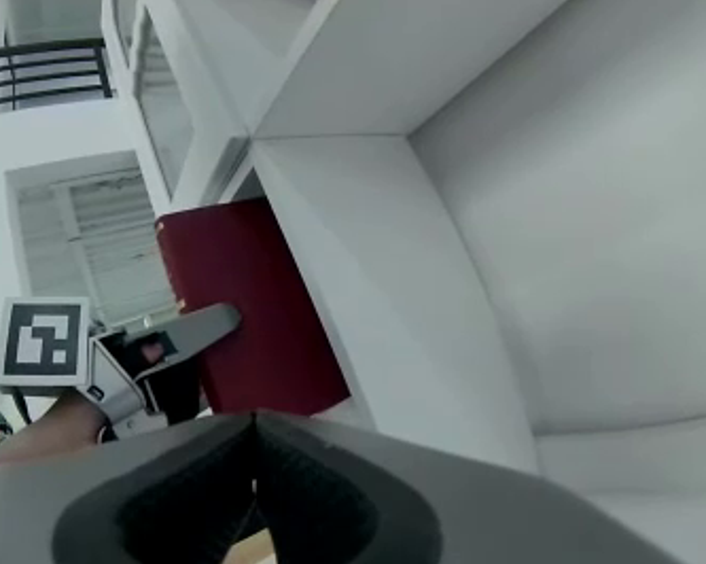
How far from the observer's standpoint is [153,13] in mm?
268

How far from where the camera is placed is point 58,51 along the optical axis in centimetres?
142.6

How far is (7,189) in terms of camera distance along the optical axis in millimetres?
964

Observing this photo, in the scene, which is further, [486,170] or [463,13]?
[486,170]

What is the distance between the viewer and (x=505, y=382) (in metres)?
0.377

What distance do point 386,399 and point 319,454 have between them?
18.9cm

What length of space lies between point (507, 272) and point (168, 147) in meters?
0.463

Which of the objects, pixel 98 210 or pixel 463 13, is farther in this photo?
pixel 98 210

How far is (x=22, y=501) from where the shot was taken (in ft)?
0.110

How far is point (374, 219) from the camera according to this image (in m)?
0.307

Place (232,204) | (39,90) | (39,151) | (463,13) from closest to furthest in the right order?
(463,13)
(232,204)
(39,151)
(39,90)

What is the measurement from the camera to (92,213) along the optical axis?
192.3 cm

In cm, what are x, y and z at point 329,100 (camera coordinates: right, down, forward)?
(-1.3, -14.9, 24.3)

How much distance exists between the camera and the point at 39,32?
5.417 ft

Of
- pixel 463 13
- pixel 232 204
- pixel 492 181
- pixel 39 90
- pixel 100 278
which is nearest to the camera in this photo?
pixel 463 13

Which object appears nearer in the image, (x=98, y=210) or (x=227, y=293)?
(x=227, y=293)

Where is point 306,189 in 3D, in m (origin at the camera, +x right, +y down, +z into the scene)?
(-0.038, -0.079, 0.265)

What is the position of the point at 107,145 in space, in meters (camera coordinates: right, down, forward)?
(-1.364, -0.792, 1.366)

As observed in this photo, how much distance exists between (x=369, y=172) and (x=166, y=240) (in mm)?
213

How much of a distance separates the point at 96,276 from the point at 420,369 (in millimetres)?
3421

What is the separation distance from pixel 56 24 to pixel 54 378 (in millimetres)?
4151

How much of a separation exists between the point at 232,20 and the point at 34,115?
1.956m

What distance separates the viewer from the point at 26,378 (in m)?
0.129
